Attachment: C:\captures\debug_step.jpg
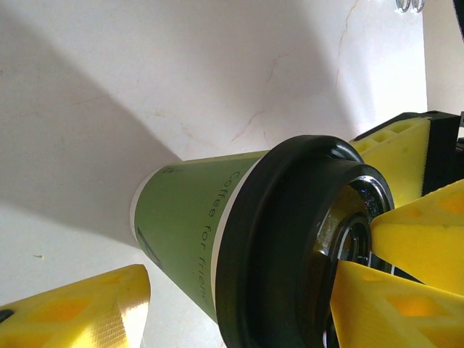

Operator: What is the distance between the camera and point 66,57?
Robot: 5.5 in
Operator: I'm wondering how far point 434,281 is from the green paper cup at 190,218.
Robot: 3.4 in
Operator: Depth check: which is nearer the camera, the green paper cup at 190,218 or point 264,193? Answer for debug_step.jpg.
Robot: Point 264,193
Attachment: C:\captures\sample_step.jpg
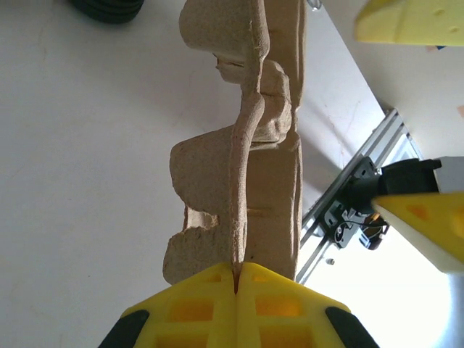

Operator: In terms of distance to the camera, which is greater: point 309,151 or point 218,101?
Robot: Point 309,151
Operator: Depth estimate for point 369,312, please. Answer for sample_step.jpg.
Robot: 18.8 in
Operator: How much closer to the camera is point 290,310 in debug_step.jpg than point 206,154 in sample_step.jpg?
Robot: 1.2 in
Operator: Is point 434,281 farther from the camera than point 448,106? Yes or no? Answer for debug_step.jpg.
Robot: No
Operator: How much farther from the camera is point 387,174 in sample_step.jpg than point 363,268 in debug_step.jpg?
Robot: 13.0 in
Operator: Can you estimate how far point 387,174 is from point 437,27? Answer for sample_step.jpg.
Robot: 12.6 in
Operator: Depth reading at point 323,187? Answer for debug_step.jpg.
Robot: 3.2 in
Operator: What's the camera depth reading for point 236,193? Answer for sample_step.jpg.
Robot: 3.3 in
